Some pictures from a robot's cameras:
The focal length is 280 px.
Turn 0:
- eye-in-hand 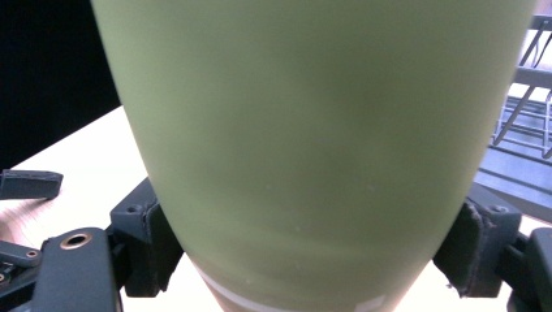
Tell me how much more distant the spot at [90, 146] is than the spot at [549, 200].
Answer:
111 mm
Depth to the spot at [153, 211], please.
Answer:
72 mm
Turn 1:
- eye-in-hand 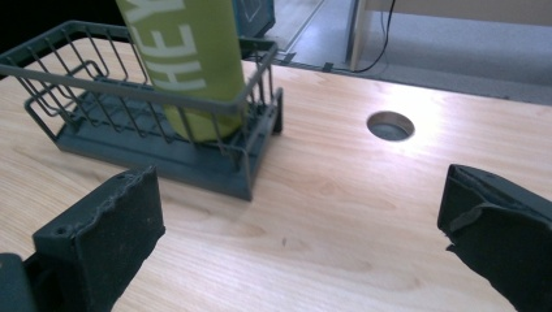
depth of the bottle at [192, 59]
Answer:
177 mm
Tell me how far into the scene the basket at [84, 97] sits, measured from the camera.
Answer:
314 mm
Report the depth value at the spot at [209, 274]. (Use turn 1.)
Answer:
208 mm
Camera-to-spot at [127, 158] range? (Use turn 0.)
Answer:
286 mm
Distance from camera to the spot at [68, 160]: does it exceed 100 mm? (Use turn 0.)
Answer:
yep
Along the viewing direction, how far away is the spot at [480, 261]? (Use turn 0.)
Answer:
69 mm
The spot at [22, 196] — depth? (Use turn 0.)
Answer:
235 mm
